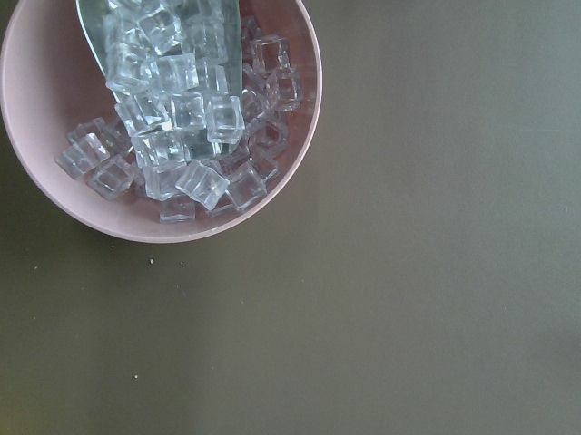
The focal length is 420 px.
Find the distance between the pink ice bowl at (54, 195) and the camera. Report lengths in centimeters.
26.2 cm

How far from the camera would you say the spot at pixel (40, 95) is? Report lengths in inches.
11.2 in

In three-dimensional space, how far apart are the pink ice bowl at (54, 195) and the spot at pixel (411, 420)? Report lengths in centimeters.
32.8 cm

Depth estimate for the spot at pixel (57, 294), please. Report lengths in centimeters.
35.6 cm

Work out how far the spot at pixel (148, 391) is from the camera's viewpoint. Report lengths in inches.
14.1 in

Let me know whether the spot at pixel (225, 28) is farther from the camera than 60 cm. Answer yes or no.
No

